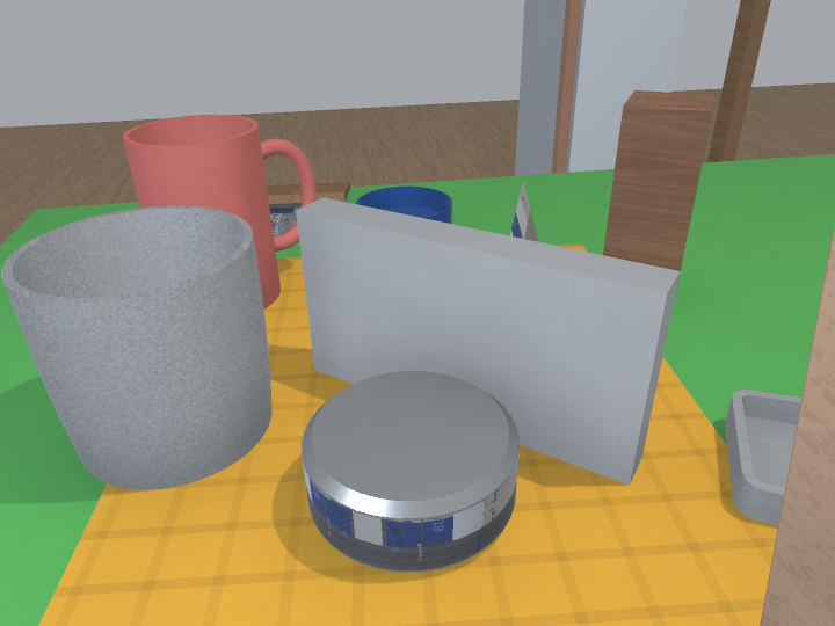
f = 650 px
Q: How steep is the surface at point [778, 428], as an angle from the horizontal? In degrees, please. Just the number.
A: 0
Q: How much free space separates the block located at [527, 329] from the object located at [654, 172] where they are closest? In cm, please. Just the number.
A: 14.5
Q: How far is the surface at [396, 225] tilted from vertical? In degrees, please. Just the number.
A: 90
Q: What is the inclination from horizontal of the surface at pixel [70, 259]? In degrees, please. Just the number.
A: 90
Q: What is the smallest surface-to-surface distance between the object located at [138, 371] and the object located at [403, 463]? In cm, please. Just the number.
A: 3.3
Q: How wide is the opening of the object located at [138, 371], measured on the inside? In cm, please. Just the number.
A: 8.9
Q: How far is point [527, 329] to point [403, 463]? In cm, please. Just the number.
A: 7.5
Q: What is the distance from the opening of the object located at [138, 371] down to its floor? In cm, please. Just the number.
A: 8.4
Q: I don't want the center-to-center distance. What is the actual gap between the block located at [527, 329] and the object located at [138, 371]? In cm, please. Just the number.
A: 2.6
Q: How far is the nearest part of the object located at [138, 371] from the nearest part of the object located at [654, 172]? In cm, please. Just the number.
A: 22.0
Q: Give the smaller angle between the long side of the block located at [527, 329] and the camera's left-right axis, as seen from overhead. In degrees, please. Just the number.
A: 31
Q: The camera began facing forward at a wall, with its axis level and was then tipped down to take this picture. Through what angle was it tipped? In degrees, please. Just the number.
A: 30
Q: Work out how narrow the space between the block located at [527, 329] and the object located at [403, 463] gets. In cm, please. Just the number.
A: 0.7
